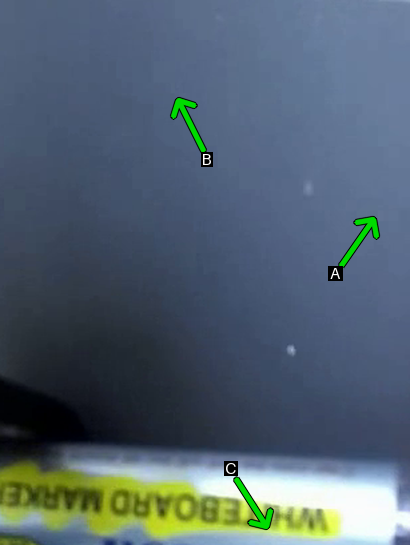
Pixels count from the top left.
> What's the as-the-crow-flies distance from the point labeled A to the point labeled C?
1.9 inches
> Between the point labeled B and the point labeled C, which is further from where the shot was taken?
the point labeled B
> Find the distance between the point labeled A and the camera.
5.9 inches
